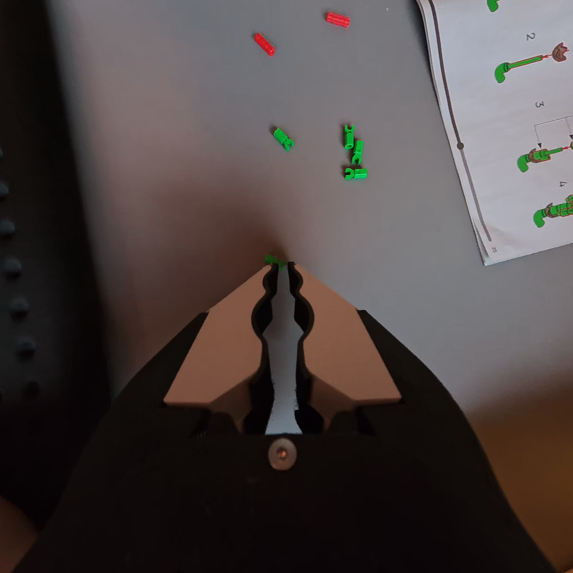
Need depth of the spot at pixel (431, 51) from the camera. (Unit: inches) Just the number.
Answer: 6.3
The spot at pixel (366, 316) to the black studded mat near (18, 279), how far (inches)? Just the number.
Answer: 7.3
Camera distance of the black studded mat near (18, 279) (inches)? Just the number.
Answer: 5.2
Let me know the depth of the instruction booklet near (511, 124). (Unit: inches) Just the number.
Answer: 6.4
